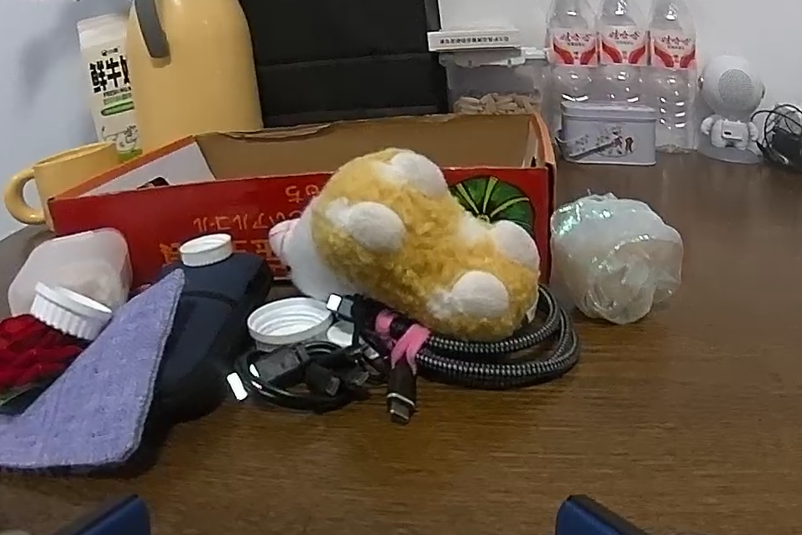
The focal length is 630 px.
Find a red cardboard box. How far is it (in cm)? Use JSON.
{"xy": [238, 183], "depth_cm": 34.2}
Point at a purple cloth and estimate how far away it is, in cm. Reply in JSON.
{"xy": [90, 418], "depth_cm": 22.7}
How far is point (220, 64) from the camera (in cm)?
57.5
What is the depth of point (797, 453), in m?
0.19
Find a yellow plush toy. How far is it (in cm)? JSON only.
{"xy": [384, 228], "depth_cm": 23.3}
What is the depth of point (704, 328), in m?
0.28
